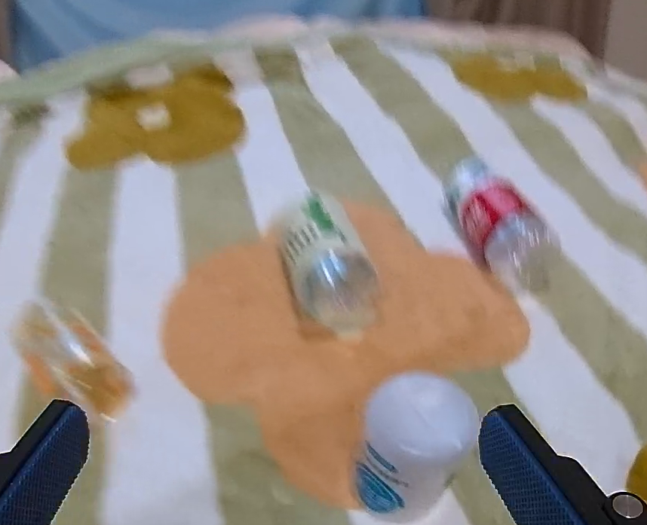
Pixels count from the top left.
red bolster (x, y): Not found
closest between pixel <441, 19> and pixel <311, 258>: pixel <311, 258>
